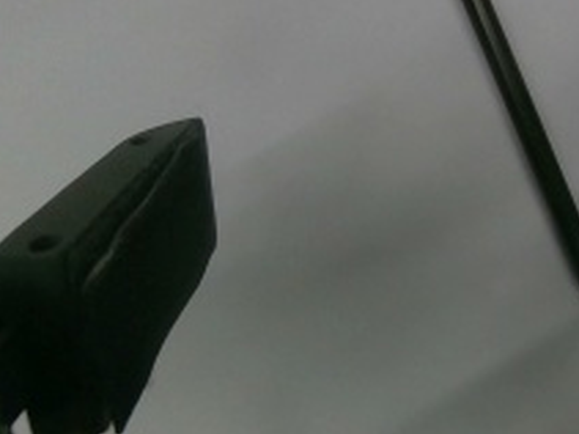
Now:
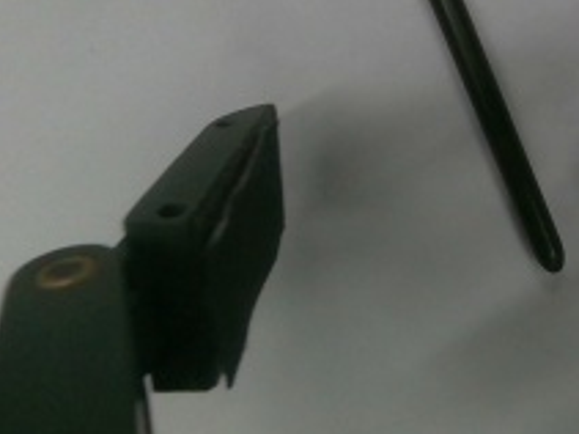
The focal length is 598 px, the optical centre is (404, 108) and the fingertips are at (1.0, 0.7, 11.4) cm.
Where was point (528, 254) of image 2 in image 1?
[570, 279]
